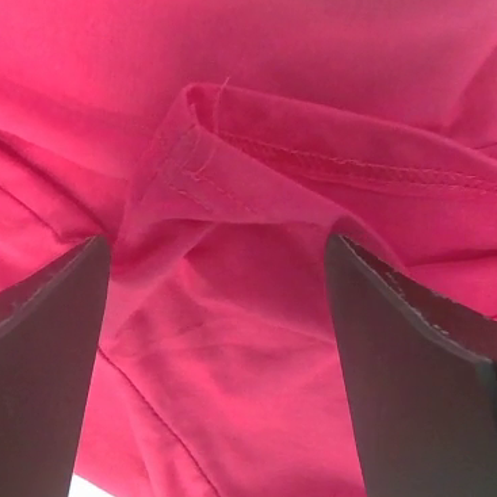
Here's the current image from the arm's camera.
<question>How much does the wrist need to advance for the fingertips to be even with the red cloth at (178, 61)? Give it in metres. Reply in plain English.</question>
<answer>Still 0.047 m.</answer>
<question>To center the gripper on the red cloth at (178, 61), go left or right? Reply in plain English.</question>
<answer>For the red cloth at (178, 61), it's left.</answer>
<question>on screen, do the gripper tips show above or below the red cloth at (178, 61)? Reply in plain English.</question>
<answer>The gripper tips appear below the red cloth at (178, 61) in the picture.</answer>
